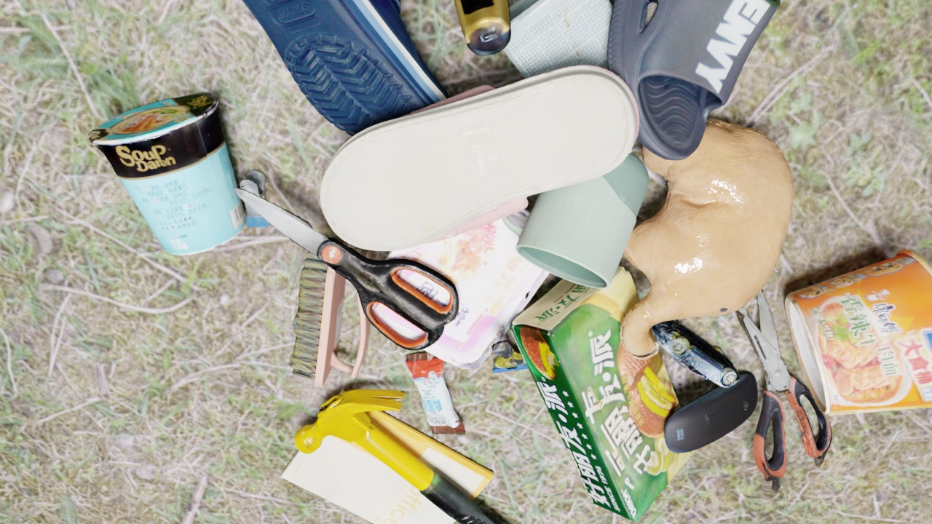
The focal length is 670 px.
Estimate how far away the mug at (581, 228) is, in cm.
56.8
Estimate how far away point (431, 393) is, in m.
0.712
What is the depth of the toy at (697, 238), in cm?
59.6
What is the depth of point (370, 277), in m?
0.599
